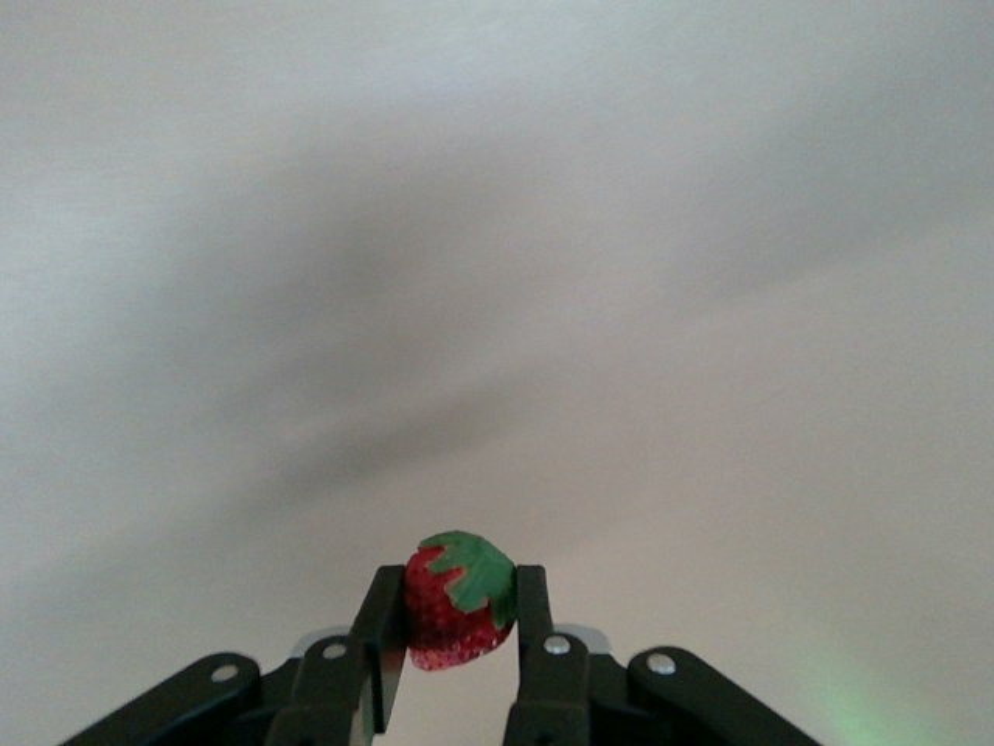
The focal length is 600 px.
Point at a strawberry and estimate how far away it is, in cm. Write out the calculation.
Pixel: (457, 575)
Endpoints: (459, 532), (459, 662)
Size in pixels = 662 - 532 = 130 px
Physical size ≈ 3.1 cm
Depth = focal length · physical size / size in pixels = 600 · 3.1 / 130 = 14.3 cm
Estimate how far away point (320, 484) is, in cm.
33.0
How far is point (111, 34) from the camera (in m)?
0.23
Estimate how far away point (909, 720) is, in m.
0.47
